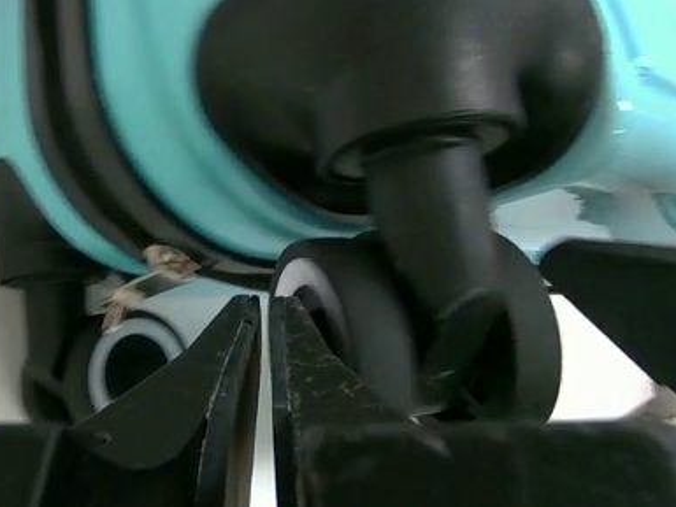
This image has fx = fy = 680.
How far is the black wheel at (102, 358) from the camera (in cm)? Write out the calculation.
Physical size ≈ 4.8 cm
Edge pixels: (64, 386), (160, 318)
Size in the image = √((160 - 64)² + (386 - 318)²) = 118 px
Distance = focal length × physical size / size in the image = 680 × 4.8 / 118 = 27.7 cm
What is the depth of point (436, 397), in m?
0.132
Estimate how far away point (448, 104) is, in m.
0.133
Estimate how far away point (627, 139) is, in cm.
16.7
